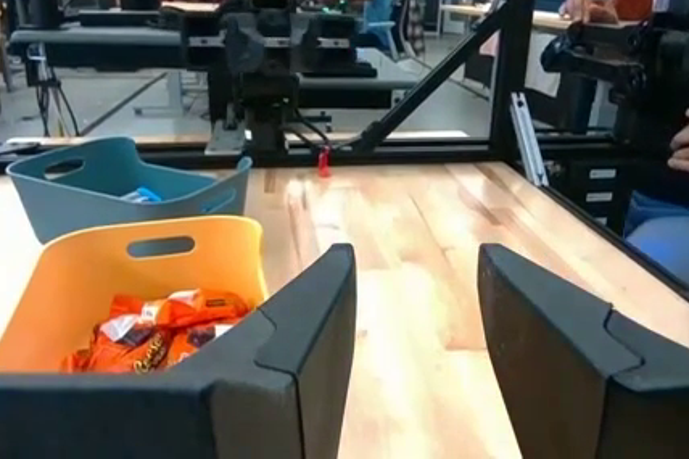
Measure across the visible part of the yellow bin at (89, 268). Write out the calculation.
Real span ≈ 15.8 cm
Edge pixels: (12, 319), (261, 237)
Span in pixels = √((261 - 12)² + (319 - 237)²) = 262 px
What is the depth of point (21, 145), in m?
0.744
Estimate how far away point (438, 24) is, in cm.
413.3
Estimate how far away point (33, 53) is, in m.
1.024
